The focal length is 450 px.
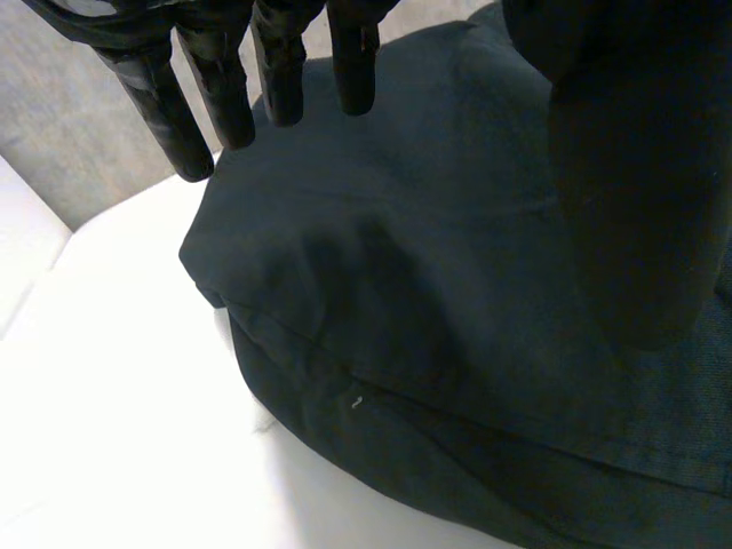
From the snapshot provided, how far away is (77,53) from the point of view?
58.6 centimetres

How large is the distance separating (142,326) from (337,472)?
0.241m

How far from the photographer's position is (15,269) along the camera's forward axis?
0.538 meters

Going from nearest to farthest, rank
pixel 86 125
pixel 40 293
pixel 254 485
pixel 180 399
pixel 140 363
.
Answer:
pixel 254 485 → pixel 180 399 → pixel 140 363 → pixel 40 293 → pixel 86 125

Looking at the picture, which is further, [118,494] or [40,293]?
[40,293]

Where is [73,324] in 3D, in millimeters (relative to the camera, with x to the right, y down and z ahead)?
(-286, 45, 434)

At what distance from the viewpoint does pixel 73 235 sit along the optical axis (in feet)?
2.218

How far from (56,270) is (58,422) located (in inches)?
12.81

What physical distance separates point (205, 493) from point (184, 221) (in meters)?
0.368

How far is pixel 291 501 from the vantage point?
0.214 meters

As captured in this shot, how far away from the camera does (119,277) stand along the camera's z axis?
0.474 meters

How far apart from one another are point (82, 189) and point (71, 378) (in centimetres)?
41.7

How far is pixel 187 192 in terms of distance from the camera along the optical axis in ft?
1.988

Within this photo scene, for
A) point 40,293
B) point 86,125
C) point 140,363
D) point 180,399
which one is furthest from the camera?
point 86,125

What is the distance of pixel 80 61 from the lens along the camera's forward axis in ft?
1.939

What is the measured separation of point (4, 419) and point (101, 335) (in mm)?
93

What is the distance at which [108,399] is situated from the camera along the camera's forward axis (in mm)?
325

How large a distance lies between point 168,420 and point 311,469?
11.5 cm

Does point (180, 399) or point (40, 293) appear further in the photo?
point (40, 293)

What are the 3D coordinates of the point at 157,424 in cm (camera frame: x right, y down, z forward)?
(-13.4, 9.4, 28.5)

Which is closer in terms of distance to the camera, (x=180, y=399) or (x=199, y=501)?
(x=199, y=501)

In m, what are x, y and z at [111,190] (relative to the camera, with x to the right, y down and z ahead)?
(-0.391, -0.135, 0.682)

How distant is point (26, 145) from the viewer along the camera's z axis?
621 millimetres
